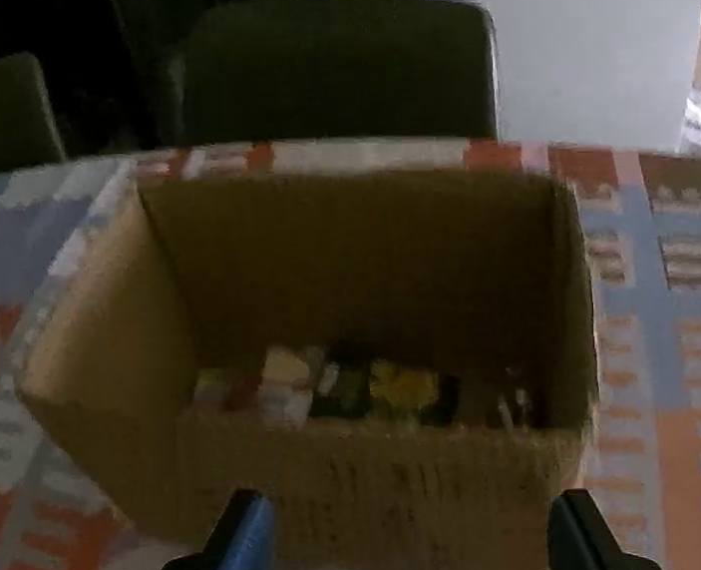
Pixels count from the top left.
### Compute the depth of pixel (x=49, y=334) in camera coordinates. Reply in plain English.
The camera is 0.25 metres from pixel (x=49, y=334).

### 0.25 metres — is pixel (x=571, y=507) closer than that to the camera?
Yes

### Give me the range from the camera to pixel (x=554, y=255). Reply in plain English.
0.29 metres, roughly.

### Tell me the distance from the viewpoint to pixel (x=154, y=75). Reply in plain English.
Looks like 1.58 metres.

